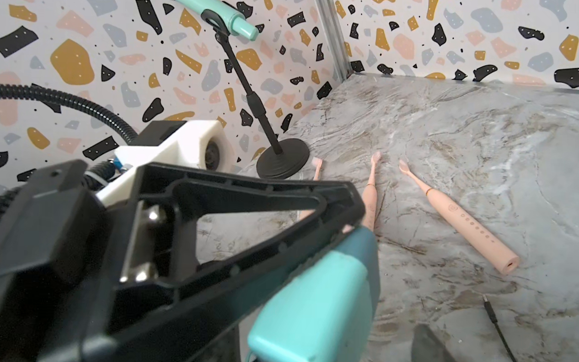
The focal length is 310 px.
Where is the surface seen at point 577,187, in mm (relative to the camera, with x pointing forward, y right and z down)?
(339, 354, 8)

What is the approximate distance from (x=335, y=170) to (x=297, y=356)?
1.581 ft

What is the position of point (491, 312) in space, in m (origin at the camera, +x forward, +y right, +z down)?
(0.290, 0.202, 0.123)

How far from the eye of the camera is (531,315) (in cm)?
27.5

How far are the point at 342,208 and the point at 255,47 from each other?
0.68 metres

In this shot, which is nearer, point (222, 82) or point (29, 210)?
point (29, 210)

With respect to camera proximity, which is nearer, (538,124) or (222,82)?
(538,124)

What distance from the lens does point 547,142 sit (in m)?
0.40

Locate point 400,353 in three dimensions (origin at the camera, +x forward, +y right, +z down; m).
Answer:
(0.306, 0.114, 0.161)

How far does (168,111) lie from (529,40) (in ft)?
2.26

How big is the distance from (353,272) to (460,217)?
32.3 centimetres

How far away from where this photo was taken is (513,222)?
344mm

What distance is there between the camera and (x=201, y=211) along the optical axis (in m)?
0.12

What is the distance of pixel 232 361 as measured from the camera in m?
0.10

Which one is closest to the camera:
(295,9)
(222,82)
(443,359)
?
(443,359)

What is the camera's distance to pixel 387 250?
39.3 cm

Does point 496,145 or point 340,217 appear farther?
point 496,145

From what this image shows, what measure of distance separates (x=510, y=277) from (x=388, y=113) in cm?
38.1

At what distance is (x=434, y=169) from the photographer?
456 millimetres

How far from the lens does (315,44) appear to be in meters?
0.80

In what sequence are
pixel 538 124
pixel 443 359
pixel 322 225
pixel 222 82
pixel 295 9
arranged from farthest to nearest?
1. pixel 295 9
2. pixel 222 82
3. pixel 538 124
4. pixel 322 225
5. pixel 443 359

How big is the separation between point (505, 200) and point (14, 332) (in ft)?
1.47

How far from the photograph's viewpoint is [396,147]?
52.8cm
